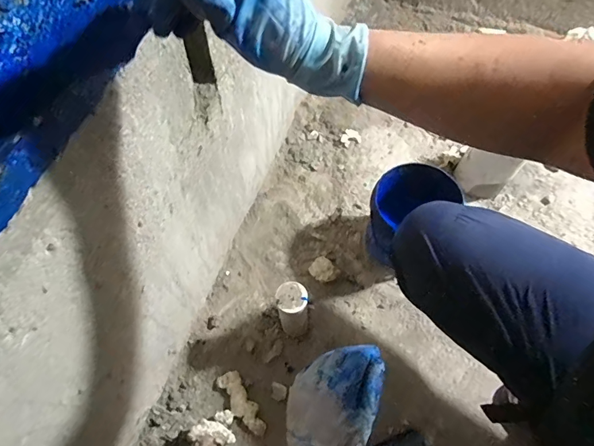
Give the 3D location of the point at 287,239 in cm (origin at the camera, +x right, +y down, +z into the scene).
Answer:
(-2.2, 3.7, 85.7)

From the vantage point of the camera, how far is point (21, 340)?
0.340 meters

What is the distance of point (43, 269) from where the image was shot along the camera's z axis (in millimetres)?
339

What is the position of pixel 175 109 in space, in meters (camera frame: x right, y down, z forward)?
(-0.142, -0.130, 0.470)

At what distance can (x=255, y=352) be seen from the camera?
73.7 cm

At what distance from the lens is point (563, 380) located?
0.447 metres

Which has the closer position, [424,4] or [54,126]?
[54,126]

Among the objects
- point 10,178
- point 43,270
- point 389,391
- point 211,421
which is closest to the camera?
point 10,178

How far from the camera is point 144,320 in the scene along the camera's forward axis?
0.558m

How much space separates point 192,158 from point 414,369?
541 millimetres

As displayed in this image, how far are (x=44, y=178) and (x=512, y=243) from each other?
501 mm

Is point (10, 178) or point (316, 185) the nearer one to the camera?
point (10, 178)

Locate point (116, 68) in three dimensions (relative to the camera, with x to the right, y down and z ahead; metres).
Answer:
(-0.154, -0.130, 0.344)

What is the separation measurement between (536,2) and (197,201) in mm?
1042

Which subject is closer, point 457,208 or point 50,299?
point 50,299

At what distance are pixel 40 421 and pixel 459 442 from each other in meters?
0.638

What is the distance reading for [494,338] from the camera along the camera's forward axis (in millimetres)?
496

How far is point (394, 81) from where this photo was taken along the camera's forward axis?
30.7 cm

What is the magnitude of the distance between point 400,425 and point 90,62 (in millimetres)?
696

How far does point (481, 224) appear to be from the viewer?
52.1 cm

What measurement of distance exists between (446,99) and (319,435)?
310mm

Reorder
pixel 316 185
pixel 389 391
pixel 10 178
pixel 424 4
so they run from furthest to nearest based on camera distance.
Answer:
pixel 424 4 > pixel 316 185 > pixel 389 391 > pixel 10 178

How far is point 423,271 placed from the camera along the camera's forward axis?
546mm
